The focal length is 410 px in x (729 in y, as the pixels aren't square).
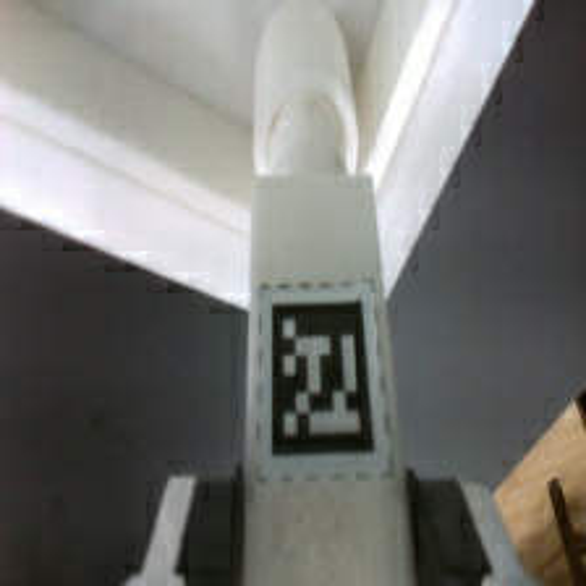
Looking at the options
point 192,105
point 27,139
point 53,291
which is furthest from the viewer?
point 53,291

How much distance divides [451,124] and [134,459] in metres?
0.213

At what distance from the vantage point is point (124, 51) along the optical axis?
0.458ft

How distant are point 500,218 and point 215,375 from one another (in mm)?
147

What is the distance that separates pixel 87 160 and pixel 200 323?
0.278 ft

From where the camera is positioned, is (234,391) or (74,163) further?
(234,391)

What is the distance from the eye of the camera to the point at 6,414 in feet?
0.750

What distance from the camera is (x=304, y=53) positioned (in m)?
0.122

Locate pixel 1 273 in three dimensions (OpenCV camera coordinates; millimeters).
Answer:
(-132, -4, 184)

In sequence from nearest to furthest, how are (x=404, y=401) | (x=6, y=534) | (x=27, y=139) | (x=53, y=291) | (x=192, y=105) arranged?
(x=27, y=139), (x=192, y=105), (x=53, y=291), (x=404, y=401), (x=6, y=534)

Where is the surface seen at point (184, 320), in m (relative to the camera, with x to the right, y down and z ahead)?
(-0.056, 0.009, 0.204)

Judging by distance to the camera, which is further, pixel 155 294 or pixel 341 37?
pixel 155 294

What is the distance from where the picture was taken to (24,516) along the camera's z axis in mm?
278

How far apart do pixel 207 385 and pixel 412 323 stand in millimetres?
111

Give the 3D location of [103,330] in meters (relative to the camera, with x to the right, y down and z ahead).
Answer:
(-0.095, 0.012, 0.204)

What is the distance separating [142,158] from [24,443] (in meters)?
0.174

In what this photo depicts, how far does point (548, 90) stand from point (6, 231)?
0.725ft

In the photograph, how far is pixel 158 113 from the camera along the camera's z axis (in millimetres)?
137

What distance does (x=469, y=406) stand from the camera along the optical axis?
9.78 inches

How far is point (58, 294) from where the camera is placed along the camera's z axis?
0.192 metres

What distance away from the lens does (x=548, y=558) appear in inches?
79.22

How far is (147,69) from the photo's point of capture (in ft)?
0.468

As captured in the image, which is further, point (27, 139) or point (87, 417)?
point (87, 417)
